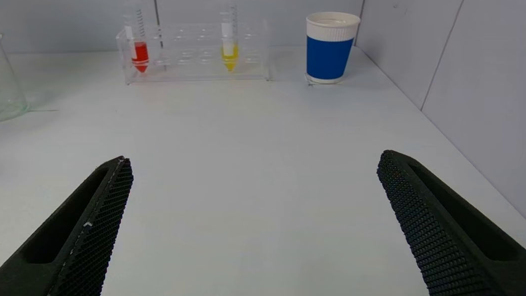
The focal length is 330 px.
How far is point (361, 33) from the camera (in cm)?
64.0
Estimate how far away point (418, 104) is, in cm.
44.3
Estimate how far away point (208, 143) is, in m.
0.389
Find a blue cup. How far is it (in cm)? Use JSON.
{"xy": [331, 26], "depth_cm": 45.3}
